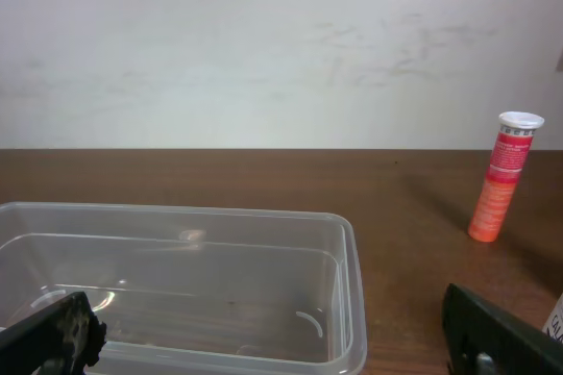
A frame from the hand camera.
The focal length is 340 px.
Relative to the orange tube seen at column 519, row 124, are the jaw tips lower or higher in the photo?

lower

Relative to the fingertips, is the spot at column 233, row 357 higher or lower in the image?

lower

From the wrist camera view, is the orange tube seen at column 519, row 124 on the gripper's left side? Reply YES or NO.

NO

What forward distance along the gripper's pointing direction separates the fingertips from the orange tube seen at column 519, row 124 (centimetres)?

about 22.8 cm

